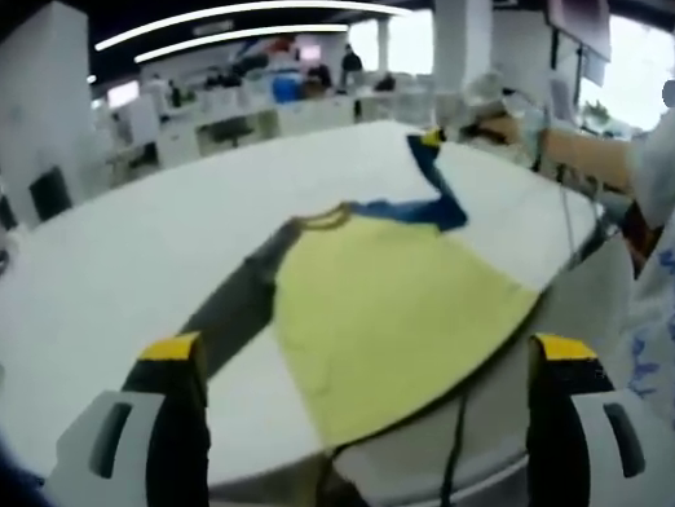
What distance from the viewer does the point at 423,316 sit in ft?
1.20

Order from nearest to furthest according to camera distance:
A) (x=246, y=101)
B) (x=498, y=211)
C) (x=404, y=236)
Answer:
(x=404, y=236)
(x=498, y=211)
(x=246, y=101)

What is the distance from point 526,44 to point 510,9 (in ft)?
2.59

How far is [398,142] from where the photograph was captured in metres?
1.02

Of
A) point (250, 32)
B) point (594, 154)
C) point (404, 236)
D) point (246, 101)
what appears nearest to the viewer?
point (594, 154)

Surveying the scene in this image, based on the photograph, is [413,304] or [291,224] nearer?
[413,304]

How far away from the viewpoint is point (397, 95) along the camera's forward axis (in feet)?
7.95

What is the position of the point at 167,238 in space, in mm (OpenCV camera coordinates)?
(-412, -24, 572)

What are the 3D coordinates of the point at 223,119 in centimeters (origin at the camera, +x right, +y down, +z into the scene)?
(-107.2, -117.0, 212.6)

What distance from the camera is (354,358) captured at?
0.33m

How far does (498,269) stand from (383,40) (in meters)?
6.62

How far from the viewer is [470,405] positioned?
25.5 cm

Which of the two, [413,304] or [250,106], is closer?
[413,304]

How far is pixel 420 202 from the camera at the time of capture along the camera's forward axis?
2.036ft

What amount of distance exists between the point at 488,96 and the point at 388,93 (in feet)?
8.74

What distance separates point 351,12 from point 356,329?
6836 mm

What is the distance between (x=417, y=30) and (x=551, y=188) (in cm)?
551.9

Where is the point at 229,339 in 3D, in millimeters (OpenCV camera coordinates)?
(-154, 124, 357)

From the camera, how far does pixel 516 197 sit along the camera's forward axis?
24.41 inches

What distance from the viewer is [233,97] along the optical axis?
207.1cm

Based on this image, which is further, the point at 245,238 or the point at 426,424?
the point at 245,238

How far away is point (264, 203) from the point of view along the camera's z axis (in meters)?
0.67

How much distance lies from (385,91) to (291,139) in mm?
2223
